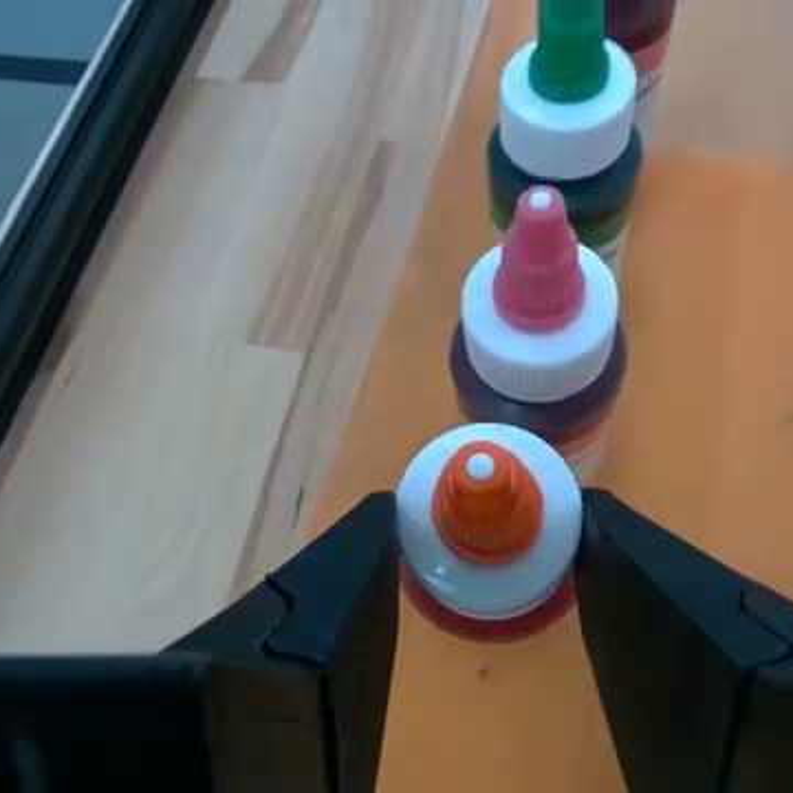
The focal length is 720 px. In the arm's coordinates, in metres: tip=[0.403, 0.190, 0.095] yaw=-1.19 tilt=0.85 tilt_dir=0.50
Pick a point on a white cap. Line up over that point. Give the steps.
White cap: pixel (476, 578)
Going straight down, the gripper lands at: (493, 528)
Error right in the picture ≈ -0.002 m
Error up in the picture ≈ -0.010 m
Picture right, in the arm's axes = (cos(yaw), sin(yaw)) = (cos(-1.19), sin(-1.19)) = (0.372, -0.928)
Picture up, in the arm's axes = (-sin(yaw), cos(yaw)) = (0.928, 0.372)
Move = error right · picture right + error up · picture up = -0.002 · (0.372, -0.928) + (-0.010) · (0.928, 0.372) = (-0.010, -0.002) m
New position = tip + move = (0.403, 0.190) + (-0.010, -0.002) = (0.393, 0.188) m
Length of the move = √((-0.010)² + (-0.002)²) = 0.010 m
Lined up already (within 0.02 m)? 0.010 < 0.02, so yes
